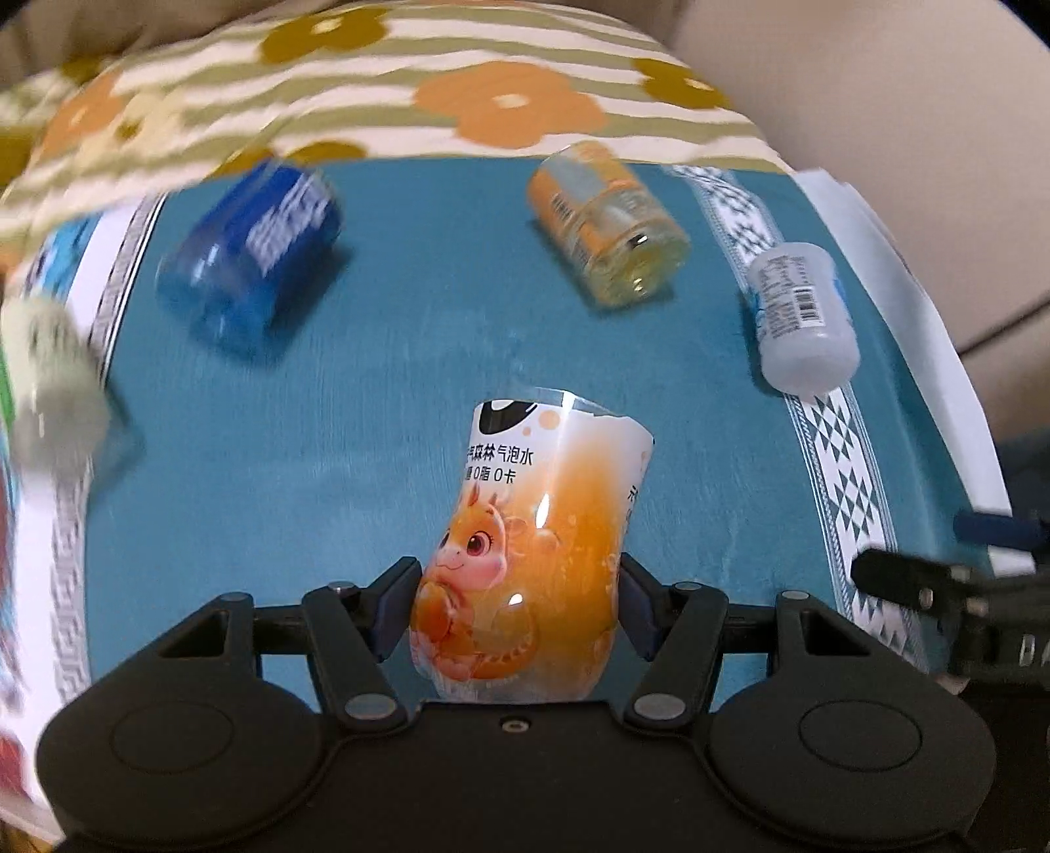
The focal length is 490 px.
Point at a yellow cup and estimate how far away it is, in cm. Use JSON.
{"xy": [609, 222], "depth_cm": 21.3}
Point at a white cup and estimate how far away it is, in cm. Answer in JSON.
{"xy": [804, 315], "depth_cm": 21.4}
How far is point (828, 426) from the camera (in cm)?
25.7
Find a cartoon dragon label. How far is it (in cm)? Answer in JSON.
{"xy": [531, 551], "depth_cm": 11.4}
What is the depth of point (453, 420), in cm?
22.1
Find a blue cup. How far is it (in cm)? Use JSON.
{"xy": [256, 256], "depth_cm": 17.8}
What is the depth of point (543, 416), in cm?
12.2
